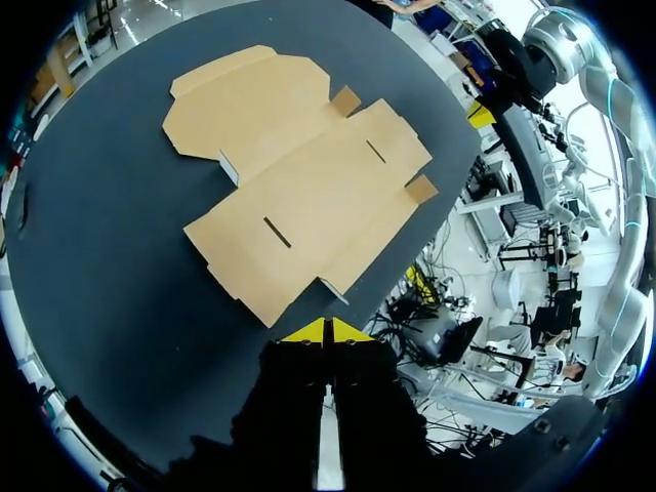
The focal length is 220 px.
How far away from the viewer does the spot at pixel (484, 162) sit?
About 161.2 cm from the camera.
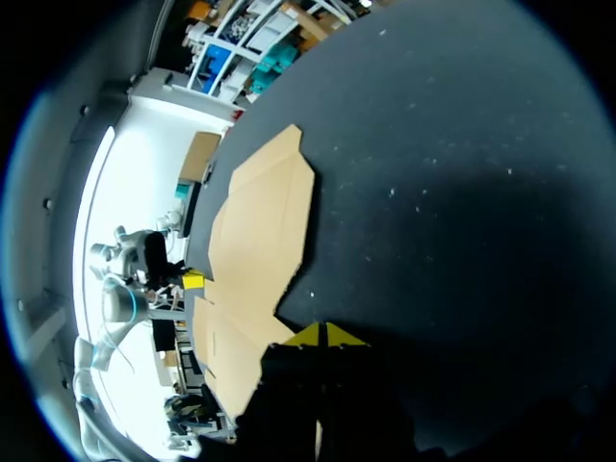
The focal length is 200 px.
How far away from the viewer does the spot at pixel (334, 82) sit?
About 14.9 cm from the camera.
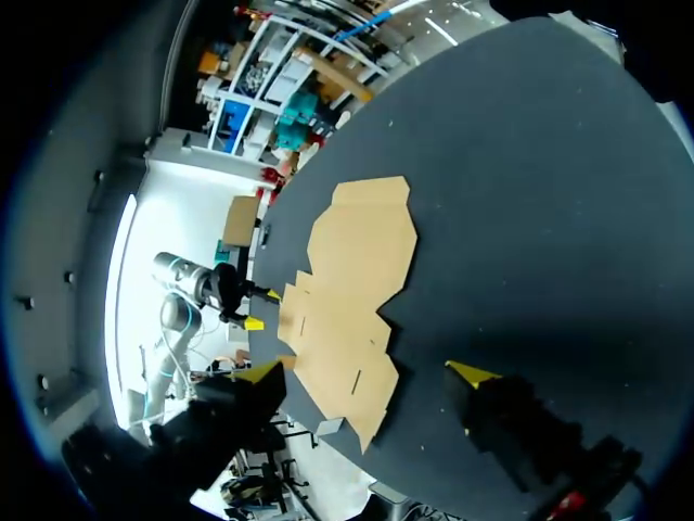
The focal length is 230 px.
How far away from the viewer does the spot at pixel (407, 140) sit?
About 28.3 cm from the camera.
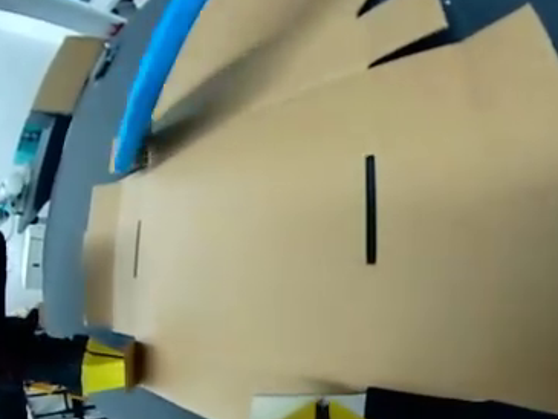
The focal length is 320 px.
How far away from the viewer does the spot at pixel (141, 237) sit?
About 23.3 cm from the camera.
